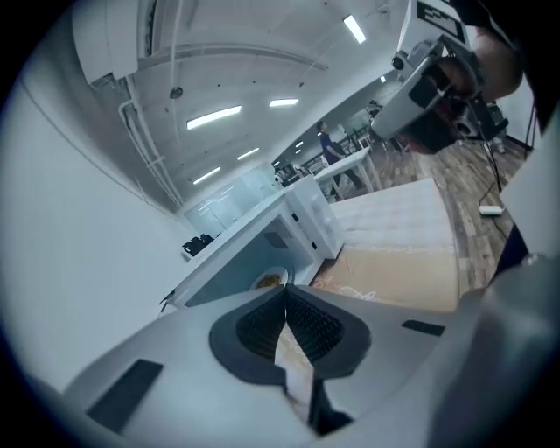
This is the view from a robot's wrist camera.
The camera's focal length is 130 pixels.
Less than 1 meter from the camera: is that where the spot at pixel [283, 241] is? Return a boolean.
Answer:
true
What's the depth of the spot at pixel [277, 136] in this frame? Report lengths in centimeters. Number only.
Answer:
484.1
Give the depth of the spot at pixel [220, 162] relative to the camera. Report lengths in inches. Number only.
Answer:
198.3
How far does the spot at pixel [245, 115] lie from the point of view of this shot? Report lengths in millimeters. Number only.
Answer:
3508
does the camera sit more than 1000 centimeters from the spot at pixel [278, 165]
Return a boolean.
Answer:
false
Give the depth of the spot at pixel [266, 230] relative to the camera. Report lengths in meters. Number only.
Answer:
0.438
